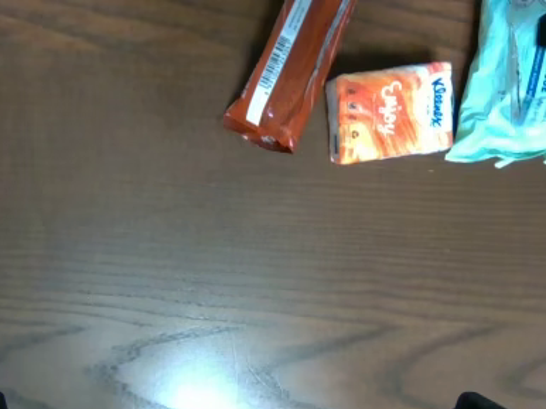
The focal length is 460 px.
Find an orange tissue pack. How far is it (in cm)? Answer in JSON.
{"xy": [388, 105], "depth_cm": 27.7}
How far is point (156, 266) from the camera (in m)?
0.314
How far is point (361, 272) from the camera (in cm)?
32.5
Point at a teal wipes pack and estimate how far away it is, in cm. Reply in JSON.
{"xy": [521, 99], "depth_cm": 27.3}
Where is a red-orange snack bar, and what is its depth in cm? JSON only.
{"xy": [266, 115], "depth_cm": 28.3}
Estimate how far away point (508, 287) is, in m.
0.336
